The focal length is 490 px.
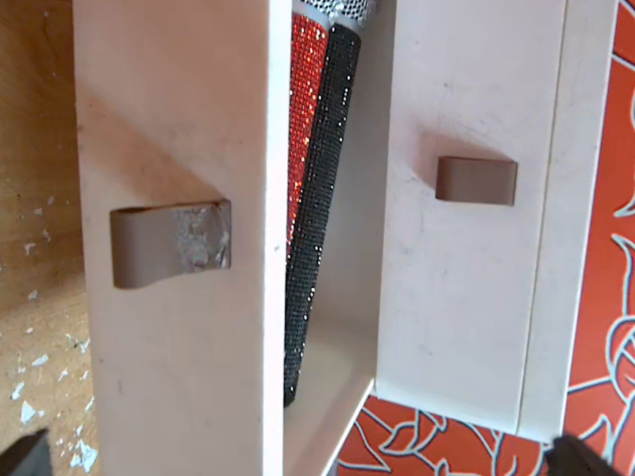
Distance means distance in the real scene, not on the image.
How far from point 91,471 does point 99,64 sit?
245mm

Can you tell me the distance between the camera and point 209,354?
17.1 cm

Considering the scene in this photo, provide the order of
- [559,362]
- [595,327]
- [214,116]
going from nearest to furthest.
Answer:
[214,116] < [559,362] < [595,327]

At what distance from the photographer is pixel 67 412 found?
27.7 cm

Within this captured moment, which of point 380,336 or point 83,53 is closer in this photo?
point 83,53

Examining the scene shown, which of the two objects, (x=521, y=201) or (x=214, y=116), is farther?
(x=521, y=201)

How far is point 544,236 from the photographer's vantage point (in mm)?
245

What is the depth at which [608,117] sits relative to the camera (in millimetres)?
721

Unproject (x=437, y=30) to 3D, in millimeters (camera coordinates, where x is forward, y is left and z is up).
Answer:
(236, -59, 96)

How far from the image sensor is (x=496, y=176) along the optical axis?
0.240 m

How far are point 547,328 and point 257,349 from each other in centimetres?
16.3

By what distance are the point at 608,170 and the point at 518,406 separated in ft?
1.903

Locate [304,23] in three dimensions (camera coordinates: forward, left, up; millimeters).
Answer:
(207, 6, 88)

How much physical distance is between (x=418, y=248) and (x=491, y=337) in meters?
0.056

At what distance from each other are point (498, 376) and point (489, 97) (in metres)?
0.135

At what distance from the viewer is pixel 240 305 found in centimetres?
16.0

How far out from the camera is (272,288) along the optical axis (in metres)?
0.158

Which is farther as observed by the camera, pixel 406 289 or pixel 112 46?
pixel 406 289

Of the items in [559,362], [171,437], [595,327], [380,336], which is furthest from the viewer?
[595,327]

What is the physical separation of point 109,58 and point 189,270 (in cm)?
7.2

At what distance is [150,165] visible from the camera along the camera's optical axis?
0.159 m

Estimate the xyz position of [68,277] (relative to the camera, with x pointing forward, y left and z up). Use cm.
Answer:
(26.1, 13.4, -1.9)

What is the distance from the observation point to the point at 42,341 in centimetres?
25.2
